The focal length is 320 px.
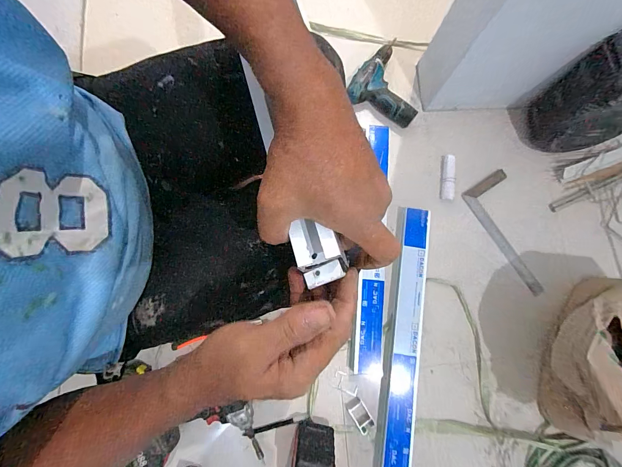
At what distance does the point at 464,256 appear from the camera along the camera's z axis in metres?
0.762

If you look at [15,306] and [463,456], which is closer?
[15,306]

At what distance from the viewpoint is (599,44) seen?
62.1 centimetres

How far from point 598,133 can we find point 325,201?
0.858 m

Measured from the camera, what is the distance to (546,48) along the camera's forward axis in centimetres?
63.8

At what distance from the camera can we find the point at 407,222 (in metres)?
0.765

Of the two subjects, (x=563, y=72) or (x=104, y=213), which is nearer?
(x=104, y=213)

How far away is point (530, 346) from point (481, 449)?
0.252 meters

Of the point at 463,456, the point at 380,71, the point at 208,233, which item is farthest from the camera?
the point at 380,71

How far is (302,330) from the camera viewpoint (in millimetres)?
220

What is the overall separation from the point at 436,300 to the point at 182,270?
0.599 m

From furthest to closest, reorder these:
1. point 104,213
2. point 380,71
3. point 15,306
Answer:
point 380,71
point 104,213
point 15,306

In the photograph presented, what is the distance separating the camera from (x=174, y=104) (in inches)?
15.33

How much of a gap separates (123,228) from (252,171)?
0.167 metres

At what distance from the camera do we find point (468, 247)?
30.15 inches

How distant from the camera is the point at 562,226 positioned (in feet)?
2.585

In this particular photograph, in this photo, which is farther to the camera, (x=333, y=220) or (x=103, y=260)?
(x=103, y=260)

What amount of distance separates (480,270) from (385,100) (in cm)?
47.9

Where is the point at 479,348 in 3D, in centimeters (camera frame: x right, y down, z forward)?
(39.1, 26.7, 73.9)

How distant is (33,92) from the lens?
0.201 metres

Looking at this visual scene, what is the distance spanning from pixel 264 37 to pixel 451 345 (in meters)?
0.737

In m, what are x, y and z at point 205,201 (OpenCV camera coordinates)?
(-0.131, -0.040, 0.394)

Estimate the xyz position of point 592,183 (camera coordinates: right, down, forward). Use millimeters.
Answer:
(717, -128, 810)
